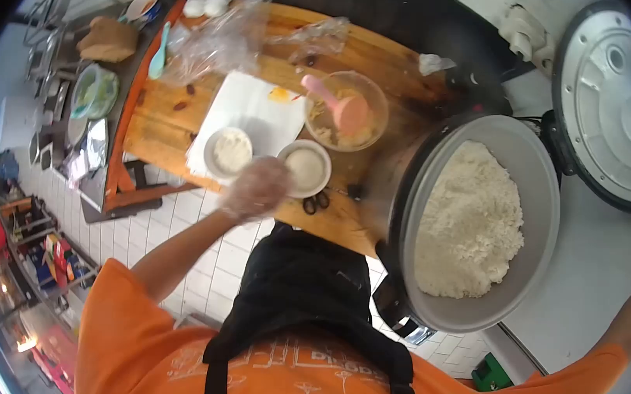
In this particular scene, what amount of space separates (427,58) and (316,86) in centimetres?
32.5

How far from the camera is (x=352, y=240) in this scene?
612mm

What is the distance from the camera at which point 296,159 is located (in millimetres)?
550

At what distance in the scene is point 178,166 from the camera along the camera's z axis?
594 millimetres

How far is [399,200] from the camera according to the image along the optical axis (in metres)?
0.303

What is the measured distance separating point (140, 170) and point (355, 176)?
4.315 feet

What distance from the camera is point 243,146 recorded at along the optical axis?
56.7 centimetres

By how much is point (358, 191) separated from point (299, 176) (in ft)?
0.490

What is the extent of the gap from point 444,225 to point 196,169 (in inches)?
24.68

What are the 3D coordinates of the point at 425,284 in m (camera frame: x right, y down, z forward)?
(0.206, 0.161, 0.394)

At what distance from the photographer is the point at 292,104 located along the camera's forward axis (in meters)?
0.579

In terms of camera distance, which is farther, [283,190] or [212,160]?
[212,160]

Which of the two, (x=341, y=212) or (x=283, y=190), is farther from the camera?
(x=341, y=212)

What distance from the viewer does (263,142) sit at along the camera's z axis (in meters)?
0.598

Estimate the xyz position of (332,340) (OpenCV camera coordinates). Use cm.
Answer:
(2.1, 18.3, 26.8)

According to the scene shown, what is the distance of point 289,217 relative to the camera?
0.605m

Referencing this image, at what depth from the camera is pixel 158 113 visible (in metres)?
0.584

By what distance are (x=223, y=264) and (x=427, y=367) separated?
135.3cm

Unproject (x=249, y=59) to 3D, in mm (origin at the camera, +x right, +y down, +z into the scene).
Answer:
(-170, -361, 533)

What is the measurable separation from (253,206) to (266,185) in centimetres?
4.3
